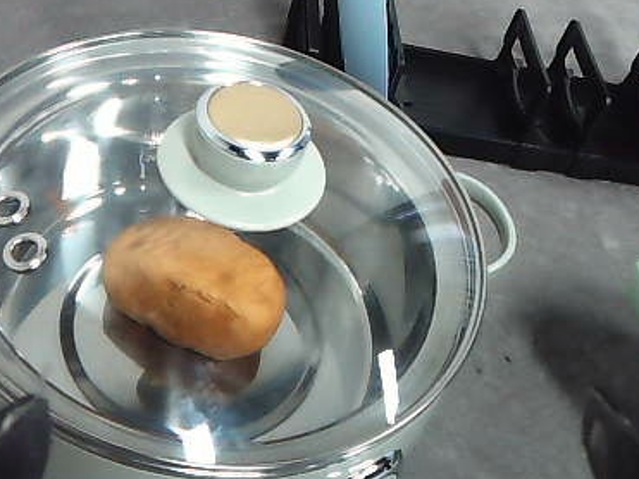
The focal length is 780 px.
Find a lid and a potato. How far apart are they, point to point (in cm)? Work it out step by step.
Lid: at (50, 164), depth ≈ 37.1 cm
Potato: at (185, 276), depth ≈ 36.9 cm
Difference across the image ≈ 8.3 cm
Depth difference = 37.1 − 36.9 = 0.2 cm
Straight-line distance = √(difference across the image² + depth difference²) = √(8.3² + 0.2²) = 8.3 cm
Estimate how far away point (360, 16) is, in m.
0.50
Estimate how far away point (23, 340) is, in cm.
37.1
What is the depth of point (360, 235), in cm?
44.6
